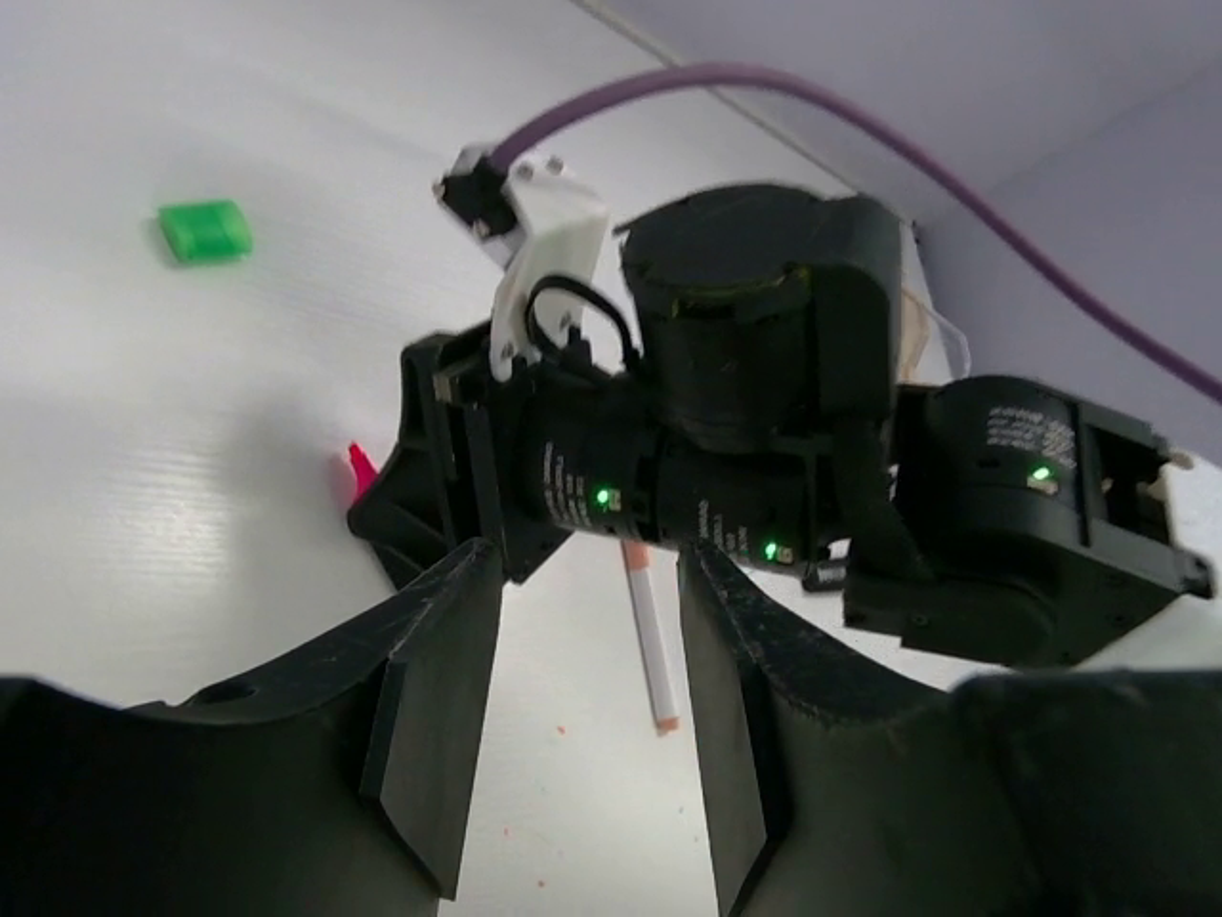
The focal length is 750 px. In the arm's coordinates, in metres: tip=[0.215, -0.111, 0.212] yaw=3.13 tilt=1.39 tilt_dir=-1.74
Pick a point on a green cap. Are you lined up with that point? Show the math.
Green cap: pixel (210, 230)
Where the gripper would land if lowered vertically: (272, 687)
Offset right in the image ≈ -0.066 m
Offset up in the image ≈ 0.186 m
Image right, in the arm's axes = (cos(yaw), sin(yaw)) = (cos(3.13), sin(3.13)) = (-1.000, 0.012)
Image up, in the arm's axes = (-sin(yaw), cos(yaw)) = (-0.012, -1.000)
Move = offset right × image right + offset up × image up = -0.066 × (-1.000, 0.012) + 0.186 × (-0.012, -1.000) = (0.064, -0.187) m
New position = tip + move = (0.215, -0.111) + (0.064, -0.187) = (0.279, -0.298) m
Distance to move = √(0.064² + (-0.187)²) = 0.198 m
Lined up (within 0.02 m)? 0.198 ≥ 0.02, so no
